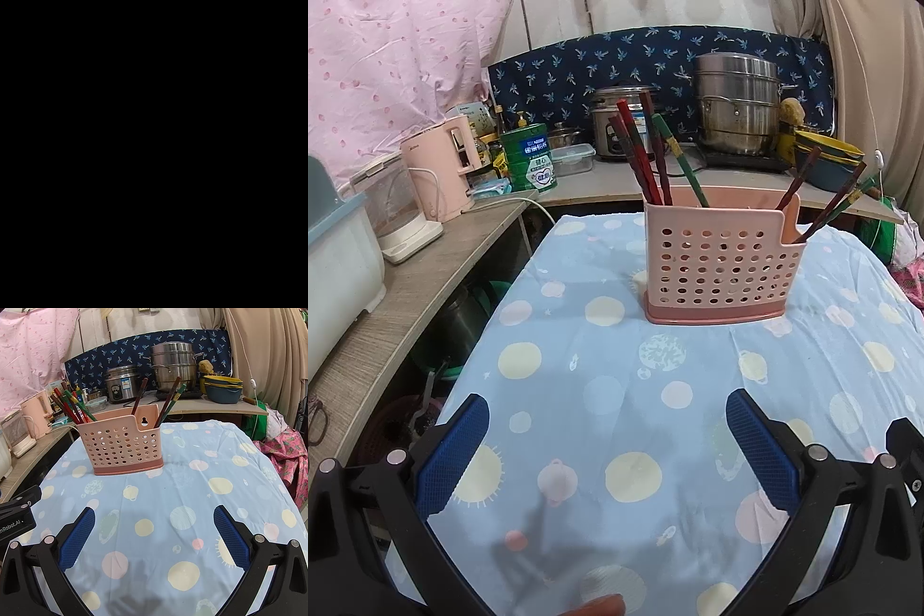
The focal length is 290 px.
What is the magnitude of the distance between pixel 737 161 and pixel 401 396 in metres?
1.088

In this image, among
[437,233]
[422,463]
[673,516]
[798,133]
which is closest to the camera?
[422,463]

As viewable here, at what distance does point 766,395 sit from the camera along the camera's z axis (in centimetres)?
25.2

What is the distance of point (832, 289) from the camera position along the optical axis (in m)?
0.355

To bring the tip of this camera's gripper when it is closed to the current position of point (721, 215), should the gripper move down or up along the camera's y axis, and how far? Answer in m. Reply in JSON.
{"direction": "up", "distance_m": 0.118}

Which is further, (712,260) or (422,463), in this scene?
(712,260)

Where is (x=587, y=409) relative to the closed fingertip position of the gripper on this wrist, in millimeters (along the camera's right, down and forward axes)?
(-21, 62, 133)

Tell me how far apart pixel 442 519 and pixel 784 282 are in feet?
1.449

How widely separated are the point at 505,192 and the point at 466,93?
2.092 feet

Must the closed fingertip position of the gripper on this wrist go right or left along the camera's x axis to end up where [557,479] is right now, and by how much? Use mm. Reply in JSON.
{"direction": "left", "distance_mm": 43}

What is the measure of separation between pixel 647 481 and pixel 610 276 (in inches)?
10.99

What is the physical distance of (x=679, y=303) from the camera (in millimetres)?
321

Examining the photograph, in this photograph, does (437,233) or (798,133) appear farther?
(798,133)

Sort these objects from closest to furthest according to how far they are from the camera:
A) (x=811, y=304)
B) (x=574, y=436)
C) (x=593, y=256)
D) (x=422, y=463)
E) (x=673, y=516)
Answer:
(x=422, y=463), (x=673, y=516), (x=574, y=436), (x=811, y=304), (x=593, y=256)

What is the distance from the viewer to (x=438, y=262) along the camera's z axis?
0.439 meters

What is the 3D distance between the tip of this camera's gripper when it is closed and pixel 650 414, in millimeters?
144

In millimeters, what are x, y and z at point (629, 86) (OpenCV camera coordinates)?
(49, -686, 716)

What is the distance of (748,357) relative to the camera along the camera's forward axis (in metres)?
0.289

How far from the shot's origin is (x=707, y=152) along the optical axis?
29.69 inches

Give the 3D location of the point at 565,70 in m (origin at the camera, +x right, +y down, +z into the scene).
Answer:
(-0.189, -0.950, 0.867)

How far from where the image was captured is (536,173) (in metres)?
0.675

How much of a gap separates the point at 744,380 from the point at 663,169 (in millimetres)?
213

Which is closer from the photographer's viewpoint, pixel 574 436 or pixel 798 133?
pixel 574 436

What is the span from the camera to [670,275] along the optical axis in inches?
11.74

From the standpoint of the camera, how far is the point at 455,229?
0.547 m

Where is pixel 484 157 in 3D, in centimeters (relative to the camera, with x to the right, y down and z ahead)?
(-44.5, -51.6, 82.9)

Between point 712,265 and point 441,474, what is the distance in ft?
0.922
